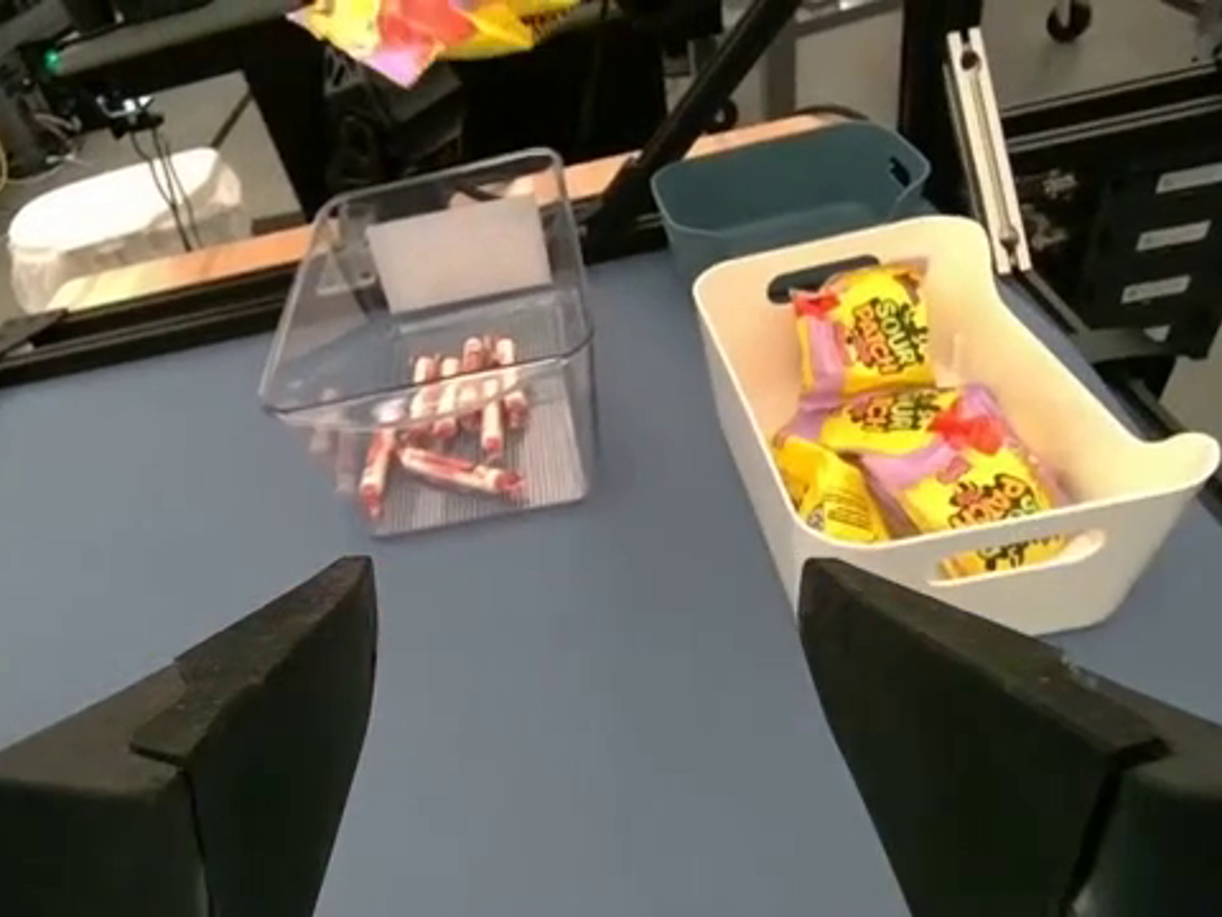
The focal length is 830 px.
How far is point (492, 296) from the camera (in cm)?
57.1
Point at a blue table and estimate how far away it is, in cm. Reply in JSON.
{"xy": [75, 561], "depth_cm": 48.2}
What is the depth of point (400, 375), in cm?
53.3
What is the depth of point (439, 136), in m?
0.571
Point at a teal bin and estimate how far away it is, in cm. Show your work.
Position in the image: (790, 177)
Edges: (663, 225), (918, 153)
Size in the image = sqrt((918 - 663)^2 + (225 - 153)^2) = 265 px
True size ≈ 15.8 cm
Distance = focal length * true size / size in the image = 830 * 15.8 / 265 = 49.5 cm
